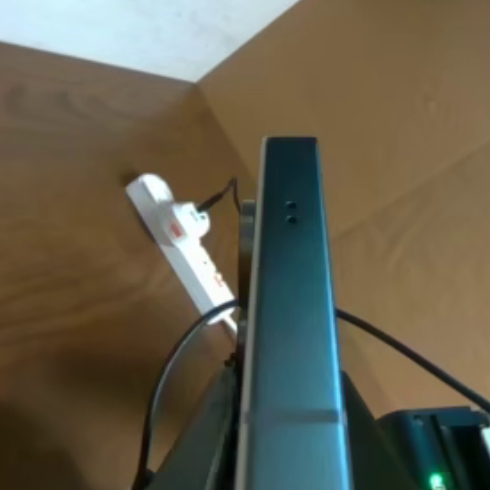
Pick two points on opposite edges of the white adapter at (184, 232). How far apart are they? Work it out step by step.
Real span ~ 19.2 cm
Edges: (148, 175), (227, 300)
Span in the image = sqrt((227 - 148)**2 + (300 - 175)**2) = 148 px
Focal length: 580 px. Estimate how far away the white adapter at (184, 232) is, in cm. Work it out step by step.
Depth = focal length * real span / span in the image = 580 * 19.2 / 148 = 75.2 cm
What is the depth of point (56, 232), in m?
0.59
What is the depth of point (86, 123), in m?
0.76
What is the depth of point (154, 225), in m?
0.74
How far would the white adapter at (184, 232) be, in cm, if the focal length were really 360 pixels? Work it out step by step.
Depth = focal length * real span / span in the image = 360 * 19.2 / 148 = 46.7 cm
